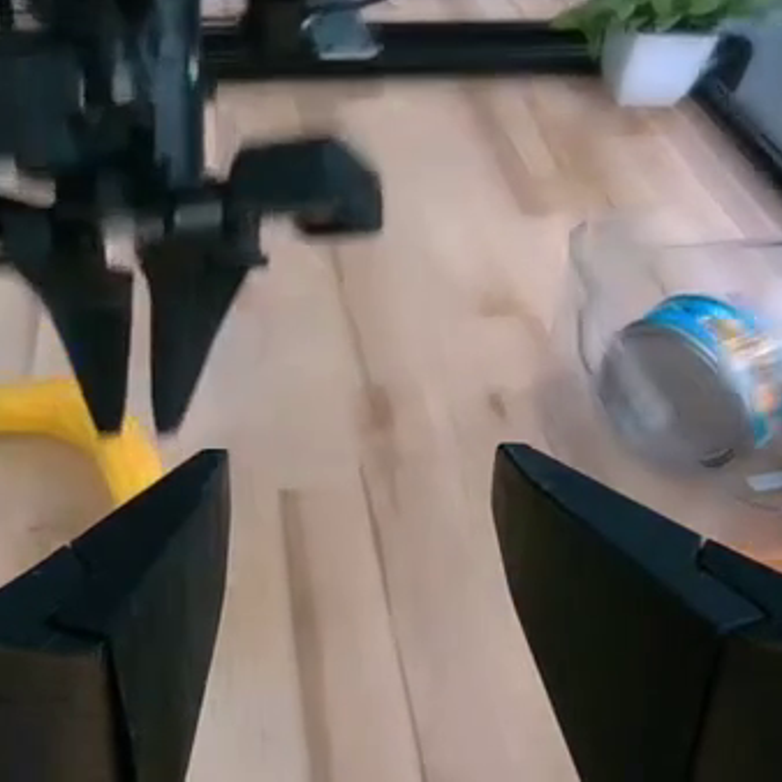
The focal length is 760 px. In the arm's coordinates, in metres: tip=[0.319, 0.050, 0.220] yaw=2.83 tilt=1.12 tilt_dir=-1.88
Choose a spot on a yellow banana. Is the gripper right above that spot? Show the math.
Yellow banana: pixel (40, 408)
Spot straight below the gripper: below the image
Error right in the image ≈ -0.149 m
Error up in the image ≈ 0.185 m
Image right, in the arm's axes = (cos(yaw), sin(yaw)) = (cos(2.83), sin(2.83)) = (-0.952, 0.307)
Image up, in the arm's axes = (-sin(yaw), cos(yaw)) = (-0.307, -0.952)
Move = error right × image right + error up × image up = -0.149 × (-0.952, 0.307) + 0.185 × (-0.307, -0.952) = (0.085, -0.222) m
New position = tip + move = (0.319, 0.050) + (0.085, -0.222) = (0.404, -0.172) m
Distance to move = √(0.085² + (-0.222)²) = 0.238 m
Lined up (within 0.02 m)? 0.238 ≥ 0.02, so no
